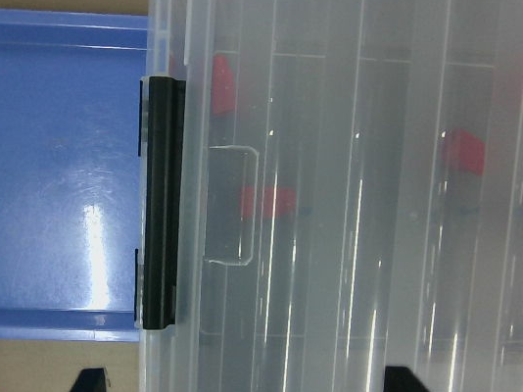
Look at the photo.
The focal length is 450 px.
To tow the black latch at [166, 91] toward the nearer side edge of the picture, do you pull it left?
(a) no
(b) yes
b
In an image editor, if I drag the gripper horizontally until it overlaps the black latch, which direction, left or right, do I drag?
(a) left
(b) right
a
